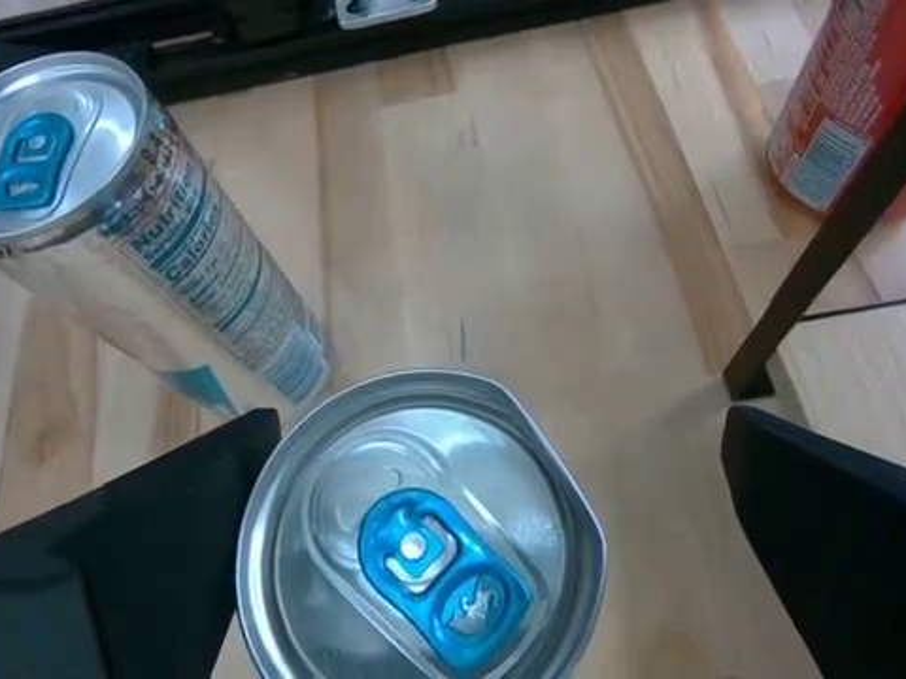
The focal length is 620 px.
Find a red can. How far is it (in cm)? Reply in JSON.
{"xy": [884, 36], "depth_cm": 17.9}
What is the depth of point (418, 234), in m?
0.27
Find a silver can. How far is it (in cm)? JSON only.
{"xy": [423, 547], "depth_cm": 8.7}
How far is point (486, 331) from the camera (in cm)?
24.8
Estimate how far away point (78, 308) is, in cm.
15.0
